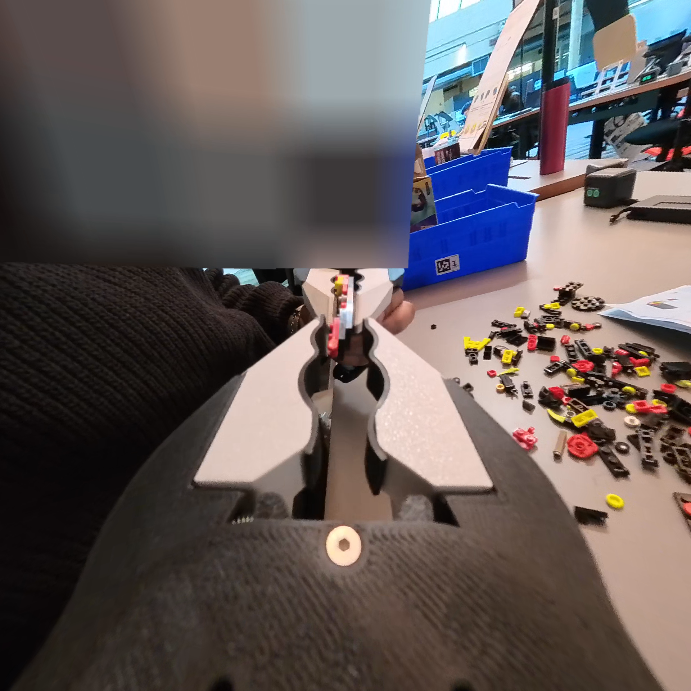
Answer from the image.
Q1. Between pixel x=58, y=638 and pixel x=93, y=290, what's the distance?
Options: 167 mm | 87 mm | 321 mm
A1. 167 mm

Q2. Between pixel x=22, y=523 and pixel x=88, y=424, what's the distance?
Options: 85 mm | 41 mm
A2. 41 mm

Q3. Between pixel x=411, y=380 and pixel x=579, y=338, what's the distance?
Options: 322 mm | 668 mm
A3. 322 mm

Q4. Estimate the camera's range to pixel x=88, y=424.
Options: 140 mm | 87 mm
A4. 140 mm

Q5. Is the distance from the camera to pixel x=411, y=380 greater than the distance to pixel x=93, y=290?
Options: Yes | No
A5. No

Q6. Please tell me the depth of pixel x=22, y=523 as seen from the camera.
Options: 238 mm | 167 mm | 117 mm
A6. 117 mm

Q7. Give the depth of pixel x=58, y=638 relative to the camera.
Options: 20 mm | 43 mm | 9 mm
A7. 43 mm

